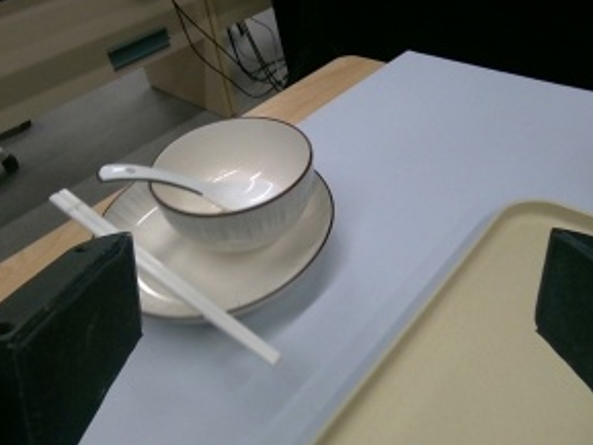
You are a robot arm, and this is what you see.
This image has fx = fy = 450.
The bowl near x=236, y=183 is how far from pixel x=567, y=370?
about 24.4 centimeters

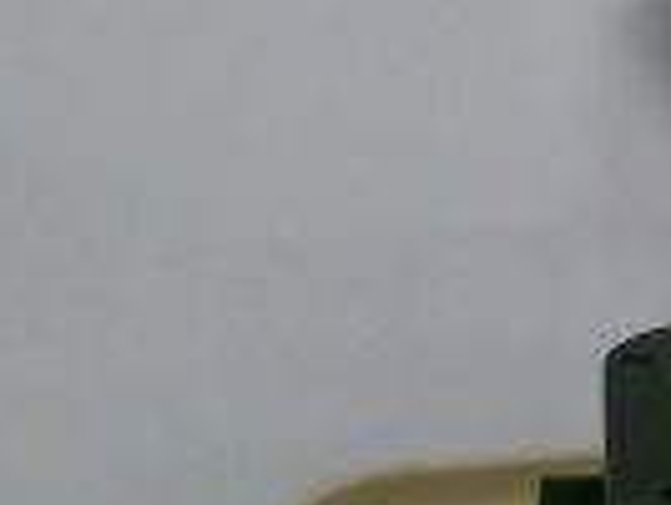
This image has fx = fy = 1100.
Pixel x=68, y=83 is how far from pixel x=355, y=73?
about 7.7 centimeters

